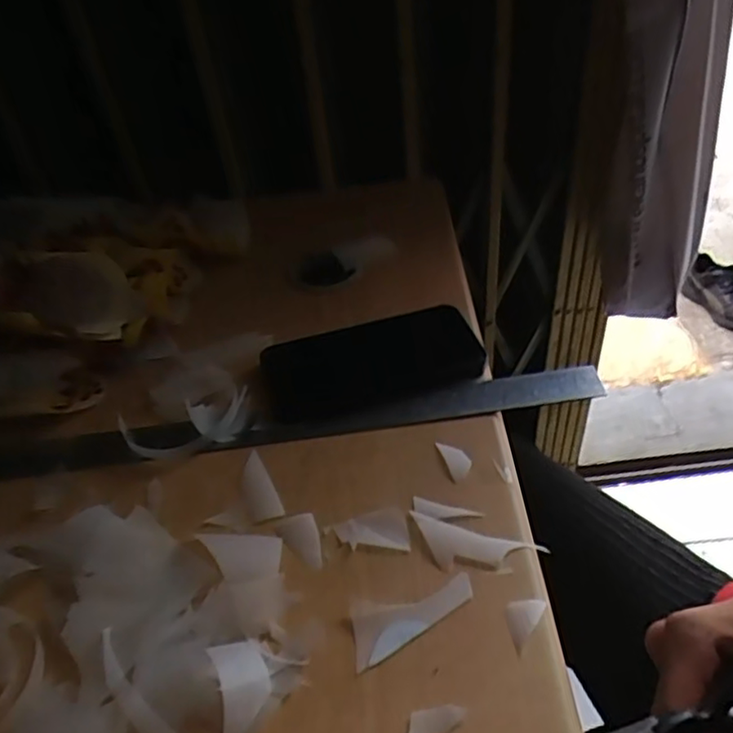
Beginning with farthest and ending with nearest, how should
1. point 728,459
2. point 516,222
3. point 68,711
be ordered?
1. point 728,459
2. point 516,222
3. point 68,711

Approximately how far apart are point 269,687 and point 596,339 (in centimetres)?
81.8

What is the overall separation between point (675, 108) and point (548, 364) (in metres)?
0.449

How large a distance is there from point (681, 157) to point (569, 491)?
38.7cm

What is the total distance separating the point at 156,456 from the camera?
16.60 inches

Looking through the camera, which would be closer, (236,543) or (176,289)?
(236,543)

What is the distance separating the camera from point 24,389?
442mm

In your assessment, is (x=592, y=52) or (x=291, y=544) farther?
(x=592, y=52)

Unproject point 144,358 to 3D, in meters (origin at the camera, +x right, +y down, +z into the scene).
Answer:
(-0.167, -0.006, 0.487)

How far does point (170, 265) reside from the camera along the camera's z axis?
0.523 metres

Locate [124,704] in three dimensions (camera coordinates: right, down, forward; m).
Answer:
(-0.114, 0.159, 0.305)

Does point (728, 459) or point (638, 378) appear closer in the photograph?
point (728, 459)

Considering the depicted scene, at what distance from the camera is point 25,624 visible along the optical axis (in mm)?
344

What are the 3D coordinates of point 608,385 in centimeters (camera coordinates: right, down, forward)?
(55.7, 4.4, 148.8)

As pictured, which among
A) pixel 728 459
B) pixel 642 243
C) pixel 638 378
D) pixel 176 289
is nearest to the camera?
pixel 176 289

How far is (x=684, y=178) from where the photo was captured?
70.4cm

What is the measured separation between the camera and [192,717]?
30.4cm

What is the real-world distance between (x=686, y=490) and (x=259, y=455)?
3.548 ft

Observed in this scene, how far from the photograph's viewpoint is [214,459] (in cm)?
42.1

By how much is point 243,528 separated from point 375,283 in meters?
0.263

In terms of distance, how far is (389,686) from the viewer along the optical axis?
0.309 meters

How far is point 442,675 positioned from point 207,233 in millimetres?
411

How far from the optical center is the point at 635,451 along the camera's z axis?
1.326 meters
